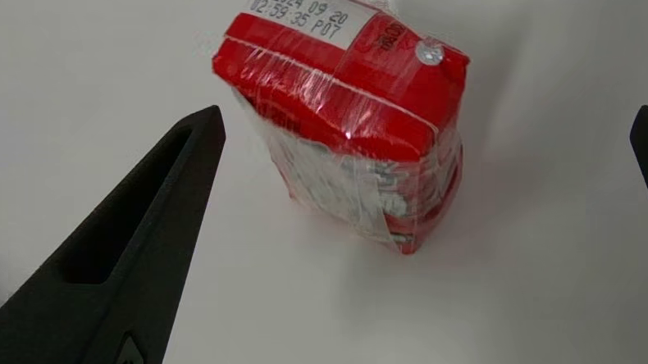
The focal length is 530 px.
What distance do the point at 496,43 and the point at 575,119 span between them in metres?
0.04

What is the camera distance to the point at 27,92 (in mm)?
237

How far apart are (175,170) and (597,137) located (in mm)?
158

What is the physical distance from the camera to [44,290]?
0.08 meters

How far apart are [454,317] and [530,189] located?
0.05 meters

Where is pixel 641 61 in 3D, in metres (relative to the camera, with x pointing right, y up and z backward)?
(0.127, 0.048, -0.197)

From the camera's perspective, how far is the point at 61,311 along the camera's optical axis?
0.08 meters

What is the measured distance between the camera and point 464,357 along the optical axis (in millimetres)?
176

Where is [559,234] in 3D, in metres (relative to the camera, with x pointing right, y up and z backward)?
(0.084, -0.019, -0.182)

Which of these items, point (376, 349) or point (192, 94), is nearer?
point (376, 349)

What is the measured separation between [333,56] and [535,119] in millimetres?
113

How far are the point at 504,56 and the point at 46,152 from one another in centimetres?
19.0

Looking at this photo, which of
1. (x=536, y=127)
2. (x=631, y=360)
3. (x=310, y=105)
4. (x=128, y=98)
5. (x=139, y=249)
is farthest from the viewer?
(x=128, y=98)

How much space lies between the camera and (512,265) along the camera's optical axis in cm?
18.2

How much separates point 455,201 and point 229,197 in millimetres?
85

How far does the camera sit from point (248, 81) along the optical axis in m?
0.12

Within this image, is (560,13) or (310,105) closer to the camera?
(310,105)

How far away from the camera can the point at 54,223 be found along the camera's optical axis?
21.5 cm

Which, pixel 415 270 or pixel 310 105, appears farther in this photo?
pixel 415 270

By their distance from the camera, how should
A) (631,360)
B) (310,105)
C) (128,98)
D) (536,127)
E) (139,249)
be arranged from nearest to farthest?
(139,249) < (310,105) < (631,360) < (536,127) < (128,98)

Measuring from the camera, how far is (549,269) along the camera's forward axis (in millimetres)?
179

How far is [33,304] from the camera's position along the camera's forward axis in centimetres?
8.0

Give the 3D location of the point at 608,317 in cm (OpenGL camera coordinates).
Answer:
(9.5, -4.5, -17.1)
